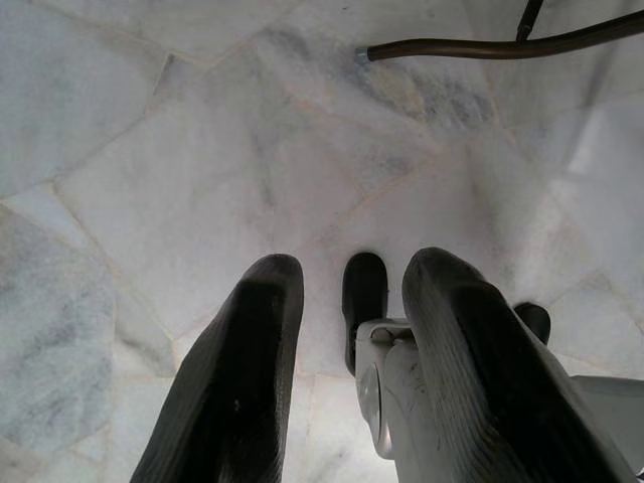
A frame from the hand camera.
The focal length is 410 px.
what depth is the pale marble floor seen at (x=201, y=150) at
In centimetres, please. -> about 65.9 cm
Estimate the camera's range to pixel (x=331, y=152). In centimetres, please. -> about 66.0 cm
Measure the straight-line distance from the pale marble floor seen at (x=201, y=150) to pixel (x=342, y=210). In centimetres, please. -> about 24.5 cm
